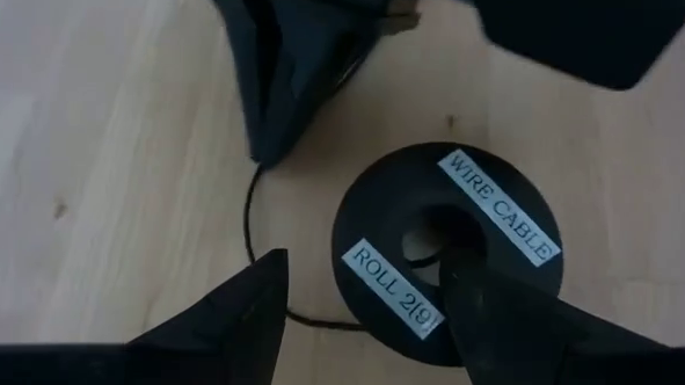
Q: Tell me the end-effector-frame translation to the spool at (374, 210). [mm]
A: Right 3 mm / up 14 mm / forward 9 mm.
